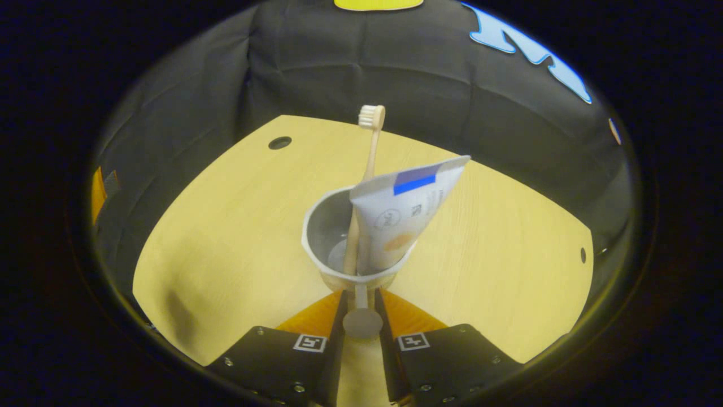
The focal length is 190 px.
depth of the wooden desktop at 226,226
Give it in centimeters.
29.2 centimeters
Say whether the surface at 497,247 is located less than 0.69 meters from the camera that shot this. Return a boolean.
true
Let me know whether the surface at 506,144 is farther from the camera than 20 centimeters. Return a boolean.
true
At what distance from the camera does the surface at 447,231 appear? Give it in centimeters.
31.2 centimeters
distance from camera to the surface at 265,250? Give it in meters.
0.271 meters
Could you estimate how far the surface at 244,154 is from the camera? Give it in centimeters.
43.7 centimeters
